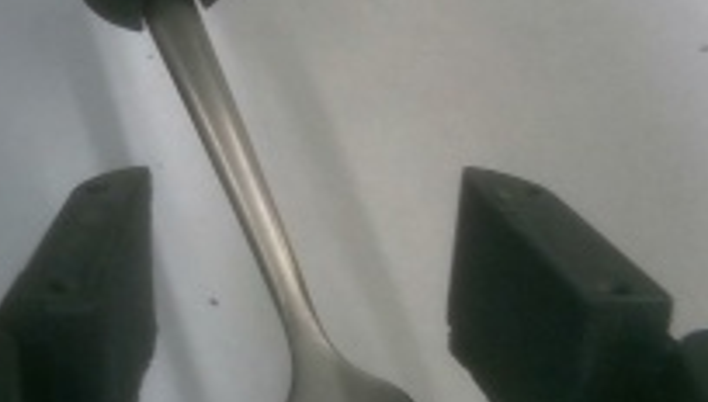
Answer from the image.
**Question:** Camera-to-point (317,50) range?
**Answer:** Somewhere near 17.8 cm.

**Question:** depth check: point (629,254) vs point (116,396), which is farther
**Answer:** Looks like point (629,254).

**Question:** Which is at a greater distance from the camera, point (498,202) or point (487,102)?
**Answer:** The farther one is point (487,102).

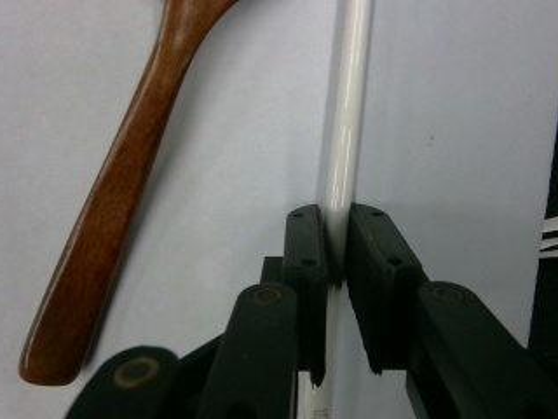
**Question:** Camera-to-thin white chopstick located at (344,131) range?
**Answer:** Somewhere near 10.4 cm.

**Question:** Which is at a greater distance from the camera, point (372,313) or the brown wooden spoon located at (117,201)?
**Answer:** The farther one is the brown wooden spoon located at (117,201).

